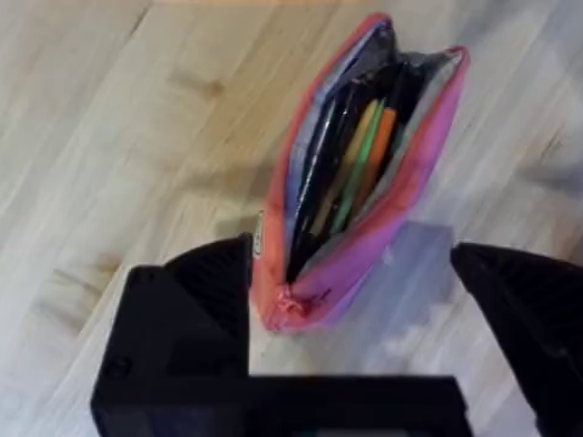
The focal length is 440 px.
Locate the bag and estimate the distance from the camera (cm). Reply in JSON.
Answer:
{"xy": [362, 231], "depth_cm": 27.5}

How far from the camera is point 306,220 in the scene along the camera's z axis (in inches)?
12.19

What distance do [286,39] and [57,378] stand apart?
0.337 m

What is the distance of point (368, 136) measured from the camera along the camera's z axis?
12.92 inches

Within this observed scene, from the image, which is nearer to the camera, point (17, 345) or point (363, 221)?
point (363, 221)

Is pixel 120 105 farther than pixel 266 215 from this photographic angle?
Yes

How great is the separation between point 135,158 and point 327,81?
0.173 m

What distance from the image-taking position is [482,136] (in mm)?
369

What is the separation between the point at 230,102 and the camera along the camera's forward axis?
1.185 feet

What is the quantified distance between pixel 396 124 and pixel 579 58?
6.81 inches

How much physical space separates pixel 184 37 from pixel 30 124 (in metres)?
0.148

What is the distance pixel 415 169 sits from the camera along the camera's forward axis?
28.0 cm

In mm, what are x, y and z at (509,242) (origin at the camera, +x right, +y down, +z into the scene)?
(172, 19, 367)

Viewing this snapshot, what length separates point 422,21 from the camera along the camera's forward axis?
1.211 ft

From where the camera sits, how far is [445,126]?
0.932ft

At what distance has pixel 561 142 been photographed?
37.1cm

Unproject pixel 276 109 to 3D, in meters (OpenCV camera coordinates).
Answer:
(-0.013, -0.089, 0.362)

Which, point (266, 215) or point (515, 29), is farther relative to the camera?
point (515, 29)
